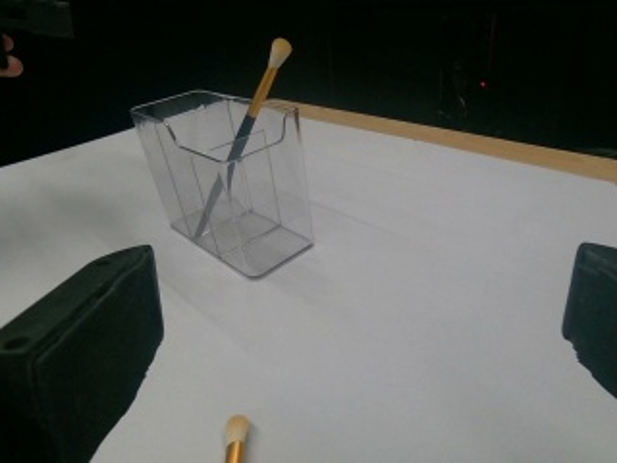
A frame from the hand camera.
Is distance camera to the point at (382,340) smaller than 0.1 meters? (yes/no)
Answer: No.
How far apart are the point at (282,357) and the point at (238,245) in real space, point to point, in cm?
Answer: ~8.3 centimeters.
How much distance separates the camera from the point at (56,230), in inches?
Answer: ~15.0 inches.
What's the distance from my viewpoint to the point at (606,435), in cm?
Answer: ~16.8 centimeters.
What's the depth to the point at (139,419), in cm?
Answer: ~20.2 centimeters.
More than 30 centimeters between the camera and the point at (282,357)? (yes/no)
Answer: No.
